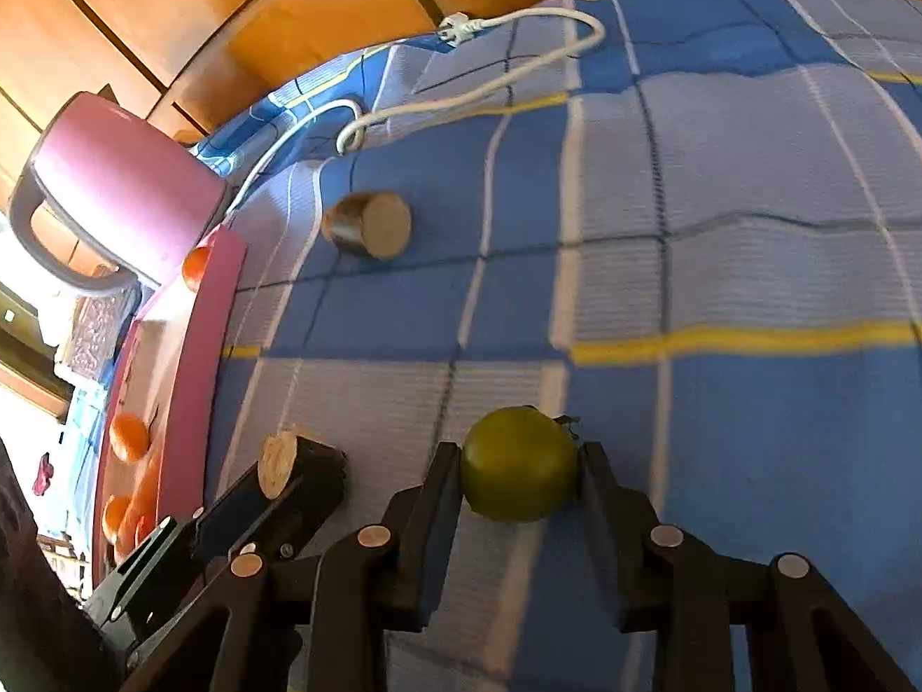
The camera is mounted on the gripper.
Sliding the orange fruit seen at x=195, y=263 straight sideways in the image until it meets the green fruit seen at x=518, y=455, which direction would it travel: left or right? right
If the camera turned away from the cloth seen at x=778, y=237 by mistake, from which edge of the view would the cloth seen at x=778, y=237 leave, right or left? right
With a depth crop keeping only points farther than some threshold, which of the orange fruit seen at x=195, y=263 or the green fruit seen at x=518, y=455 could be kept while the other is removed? the orange fruit
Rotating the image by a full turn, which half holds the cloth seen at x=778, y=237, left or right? right
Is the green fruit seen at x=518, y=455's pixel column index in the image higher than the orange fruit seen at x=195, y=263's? yes
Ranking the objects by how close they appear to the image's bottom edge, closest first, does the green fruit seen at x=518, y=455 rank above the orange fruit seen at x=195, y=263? yes
